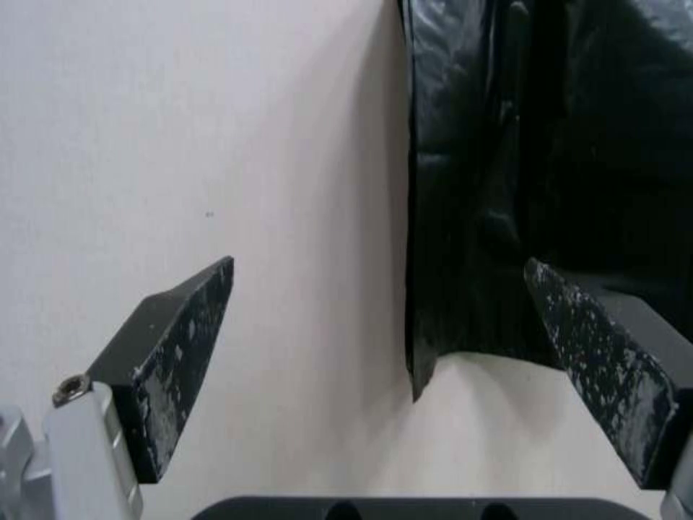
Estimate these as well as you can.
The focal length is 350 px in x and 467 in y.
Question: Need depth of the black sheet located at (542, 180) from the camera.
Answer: That's 33.4cm.

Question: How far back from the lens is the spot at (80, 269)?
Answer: It's 36.5cm away.

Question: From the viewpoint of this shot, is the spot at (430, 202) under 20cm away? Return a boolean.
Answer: false

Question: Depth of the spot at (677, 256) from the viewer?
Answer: Approximately 29.0cm.

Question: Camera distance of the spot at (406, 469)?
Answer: Close to 42.4cm.

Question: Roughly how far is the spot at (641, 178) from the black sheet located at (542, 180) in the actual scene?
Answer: Approximately 7.4cm.

